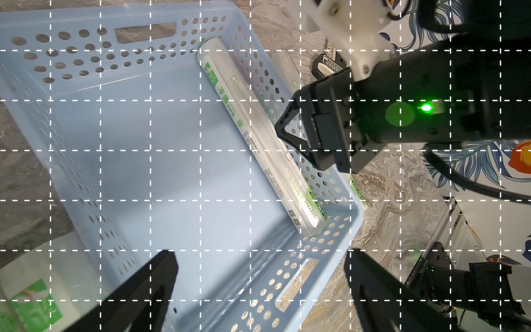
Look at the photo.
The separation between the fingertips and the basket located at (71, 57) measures 26 centimetres.
